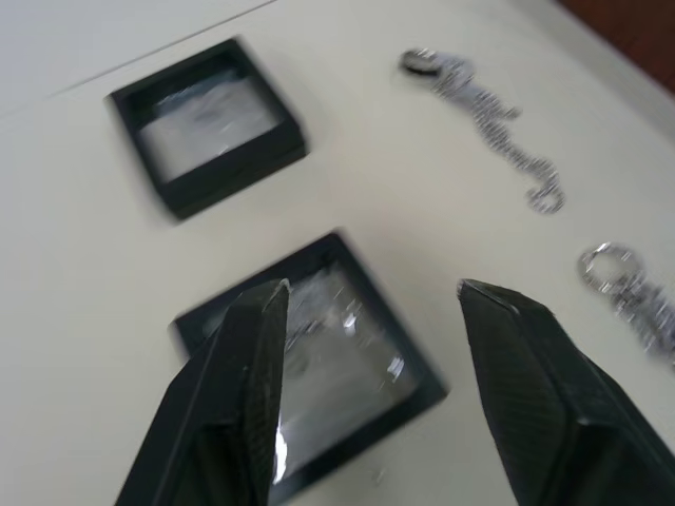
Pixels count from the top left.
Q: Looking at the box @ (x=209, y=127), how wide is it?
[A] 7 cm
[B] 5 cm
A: A
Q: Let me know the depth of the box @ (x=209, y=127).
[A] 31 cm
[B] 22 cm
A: B
